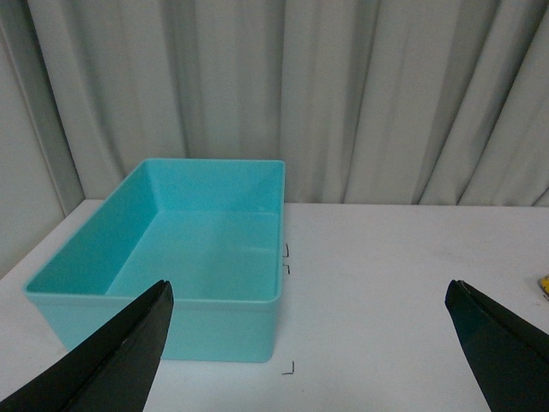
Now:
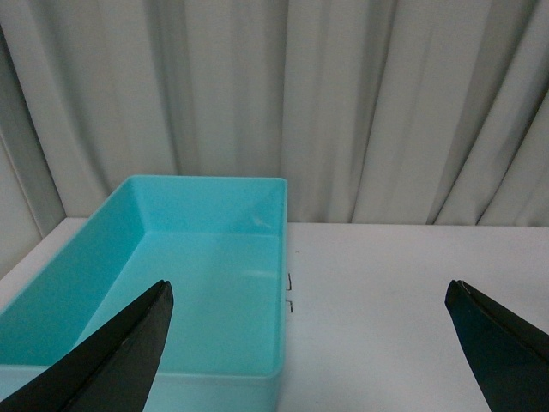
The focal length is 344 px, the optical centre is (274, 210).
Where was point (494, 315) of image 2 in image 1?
on the gripper
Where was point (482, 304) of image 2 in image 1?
on the gripper
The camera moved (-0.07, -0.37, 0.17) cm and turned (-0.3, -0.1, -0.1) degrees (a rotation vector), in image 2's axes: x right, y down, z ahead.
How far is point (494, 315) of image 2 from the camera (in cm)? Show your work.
In image 1: it moves with the camera, so can't triangulate
Estimated depth ≈ 8.2 cm
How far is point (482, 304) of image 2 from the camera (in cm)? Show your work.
In image 1: it moves with the camera, so can't triangulate
Estimated depth ≈ 8.7 cm
